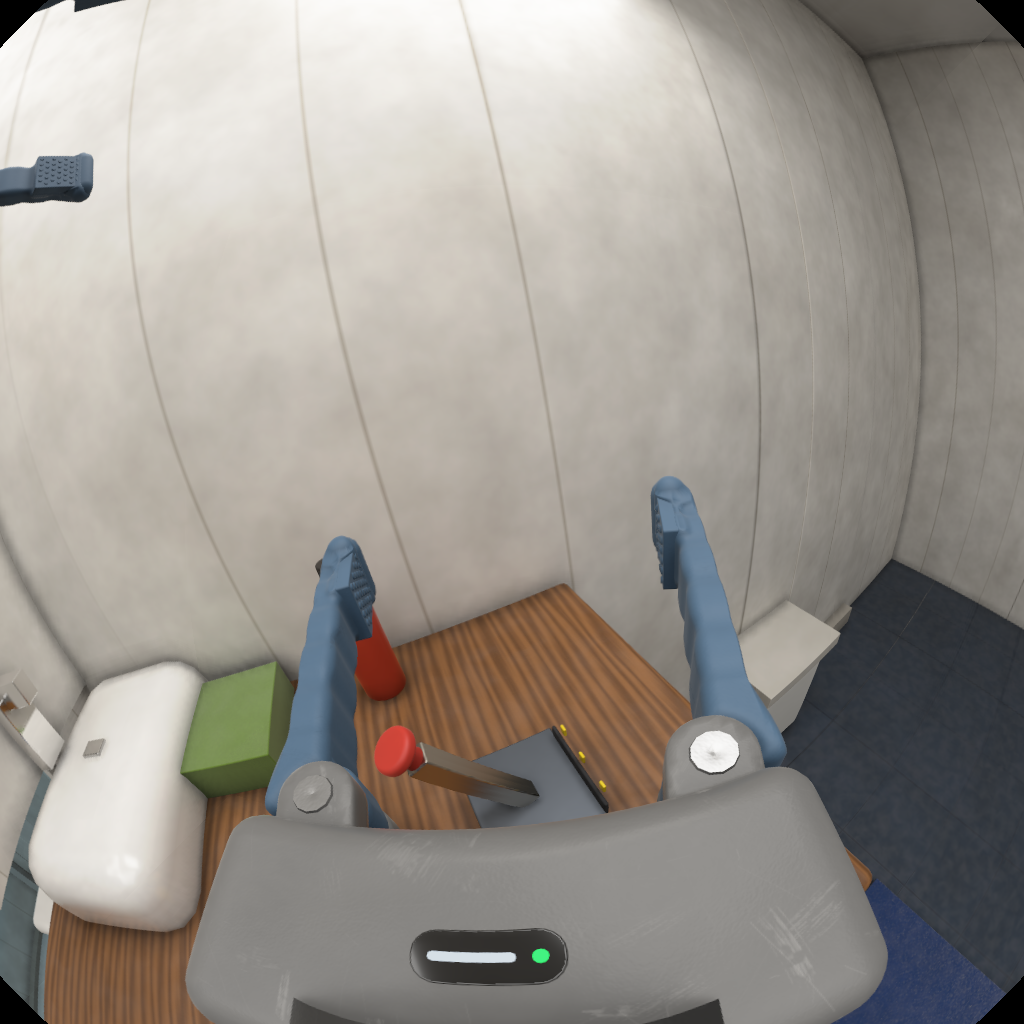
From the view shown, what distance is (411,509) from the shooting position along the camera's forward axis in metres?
0.55

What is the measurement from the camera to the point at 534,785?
0.31 metres

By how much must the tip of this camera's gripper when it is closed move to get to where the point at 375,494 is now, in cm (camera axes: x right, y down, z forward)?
(-17.5, -3.4, 34.7)

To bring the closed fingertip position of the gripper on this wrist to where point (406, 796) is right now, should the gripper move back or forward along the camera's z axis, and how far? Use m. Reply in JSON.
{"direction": "forward", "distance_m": 0.192}

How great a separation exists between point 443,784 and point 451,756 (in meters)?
0.02

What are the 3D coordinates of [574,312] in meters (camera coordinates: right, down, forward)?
(0.089, -0.283, 0.541)

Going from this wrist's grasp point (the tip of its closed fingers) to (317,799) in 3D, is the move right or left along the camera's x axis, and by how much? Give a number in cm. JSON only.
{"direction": "left", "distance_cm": 3.5}

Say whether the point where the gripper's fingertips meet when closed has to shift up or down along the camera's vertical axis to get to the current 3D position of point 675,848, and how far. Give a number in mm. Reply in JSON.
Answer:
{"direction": "down", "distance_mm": 32}

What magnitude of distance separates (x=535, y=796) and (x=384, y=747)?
0.480 ft

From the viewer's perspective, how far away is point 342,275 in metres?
0.41

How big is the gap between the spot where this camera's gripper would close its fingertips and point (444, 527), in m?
0.41

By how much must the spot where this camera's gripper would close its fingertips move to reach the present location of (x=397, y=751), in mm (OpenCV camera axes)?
(-68, 137, 46)

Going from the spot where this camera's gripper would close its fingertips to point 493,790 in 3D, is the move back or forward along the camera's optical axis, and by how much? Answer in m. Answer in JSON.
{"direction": "forward", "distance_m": 0.091}

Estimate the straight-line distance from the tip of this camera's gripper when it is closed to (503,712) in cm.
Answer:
36.9

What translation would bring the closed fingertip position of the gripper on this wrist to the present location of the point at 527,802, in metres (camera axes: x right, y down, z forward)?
(0.016, 0.233, 0.115)

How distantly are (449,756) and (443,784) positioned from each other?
22mm

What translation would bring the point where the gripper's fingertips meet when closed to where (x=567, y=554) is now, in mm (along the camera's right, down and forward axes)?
(93, 58, 497)

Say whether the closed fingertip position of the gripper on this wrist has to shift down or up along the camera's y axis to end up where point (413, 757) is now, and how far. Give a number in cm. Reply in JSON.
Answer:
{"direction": "down", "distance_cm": 14.0}

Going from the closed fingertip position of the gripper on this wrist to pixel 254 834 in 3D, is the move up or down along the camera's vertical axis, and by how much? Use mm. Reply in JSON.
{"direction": "down", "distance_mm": 42}

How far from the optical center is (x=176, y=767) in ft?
1.06
